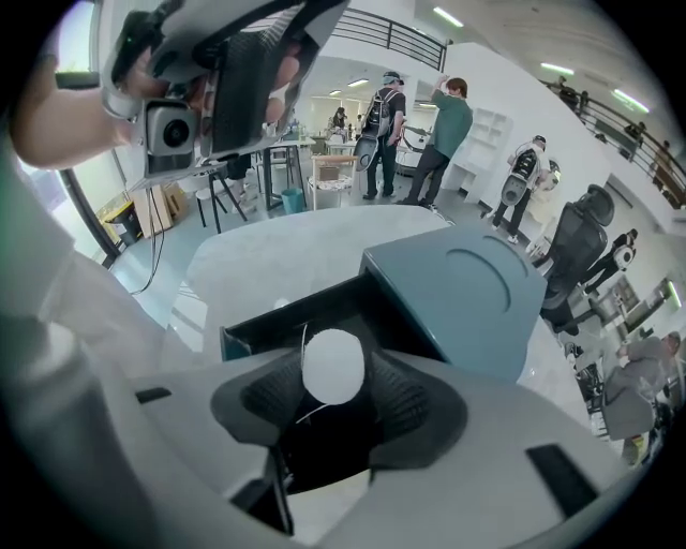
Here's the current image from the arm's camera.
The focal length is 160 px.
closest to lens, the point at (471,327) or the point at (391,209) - The point at (471,327).
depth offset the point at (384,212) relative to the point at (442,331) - 0.313 metres.
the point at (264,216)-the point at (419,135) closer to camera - The point at (264,216).
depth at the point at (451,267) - 0.135 metres.
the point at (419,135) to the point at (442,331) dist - 4.313 metres.
